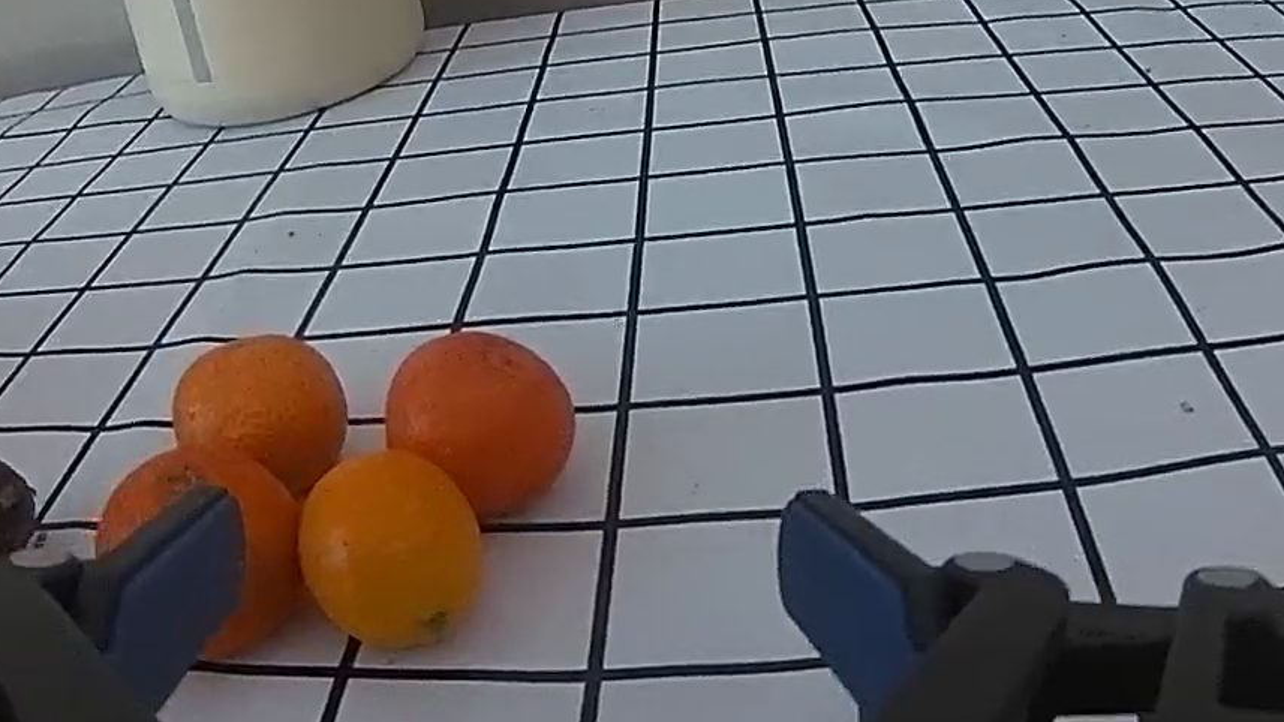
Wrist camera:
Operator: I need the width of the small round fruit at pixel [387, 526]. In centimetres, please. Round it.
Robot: About 3cm
